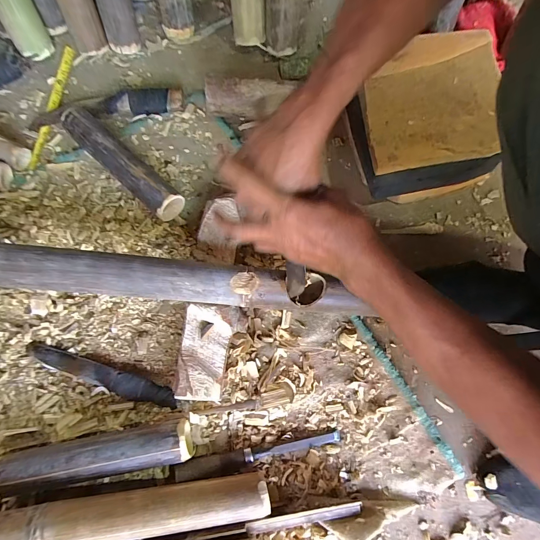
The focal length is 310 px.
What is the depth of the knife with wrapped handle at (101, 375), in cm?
49.0
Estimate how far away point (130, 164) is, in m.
0.535
